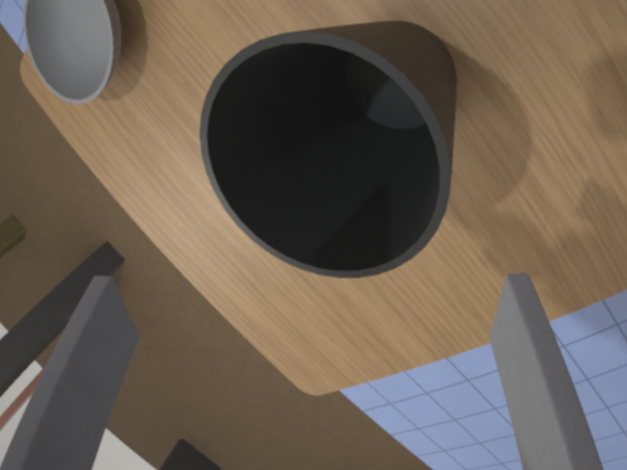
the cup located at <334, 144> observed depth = 20.5 cm
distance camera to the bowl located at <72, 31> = 27.3 cm
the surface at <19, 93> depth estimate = 171.0 cm
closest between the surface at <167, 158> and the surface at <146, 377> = the surface at <167, 158>
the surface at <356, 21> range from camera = 20.5 cm
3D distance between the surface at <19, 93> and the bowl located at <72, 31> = 189.4 cm
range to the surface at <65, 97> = 27.8 cm
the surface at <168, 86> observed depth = 27.1 cm
